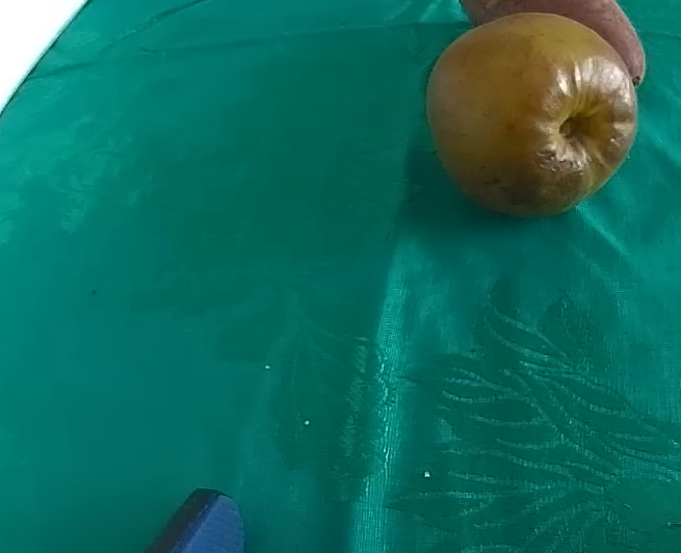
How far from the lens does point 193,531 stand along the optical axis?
0.098 m

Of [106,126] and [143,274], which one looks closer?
[143,274]

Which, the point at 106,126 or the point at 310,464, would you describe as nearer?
the point at 310,464

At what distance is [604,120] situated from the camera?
0.413 ft

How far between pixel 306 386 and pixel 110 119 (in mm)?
144

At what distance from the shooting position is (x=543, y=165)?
0.126 m

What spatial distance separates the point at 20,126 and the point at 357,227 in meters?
0.170

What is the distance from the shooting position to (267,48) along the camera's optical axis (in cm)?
23.0

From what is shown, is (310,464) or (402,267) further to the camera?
(402,267)

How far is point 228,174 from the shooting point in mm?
184

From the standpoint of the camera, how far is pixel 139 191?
0.188 metres

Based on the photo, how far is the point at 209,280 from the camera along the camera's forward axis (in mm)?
158

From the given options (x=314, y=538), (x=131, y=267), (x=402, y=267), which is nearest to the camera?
(x=314, y=538)

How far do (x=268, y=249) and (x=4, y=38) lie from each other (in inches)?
7.94

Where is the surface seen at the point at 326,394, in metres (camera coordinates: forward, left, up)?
(0.130, 0.003, -0.024)

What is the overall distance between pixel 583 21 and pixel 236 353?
122 mm

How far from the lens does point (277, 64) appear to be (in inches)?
8.66

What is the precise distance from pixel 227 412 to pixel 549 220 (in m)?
0.087

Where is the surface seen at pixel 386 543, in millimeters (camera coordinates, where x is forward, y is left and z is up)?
(107, -7, -47)

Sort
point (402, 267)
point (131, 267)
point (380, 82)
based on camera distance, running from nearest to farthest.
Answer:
point (402, 267) < point (131, 267) < point (380, 82)

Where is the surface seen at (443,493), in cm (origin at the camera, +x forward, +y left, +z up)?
(11.1, -1.8, -3.9)

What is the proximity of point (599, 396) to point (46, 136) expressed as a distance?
215 millimetres

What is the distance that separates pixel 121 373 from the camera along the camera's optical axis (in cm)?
14.6
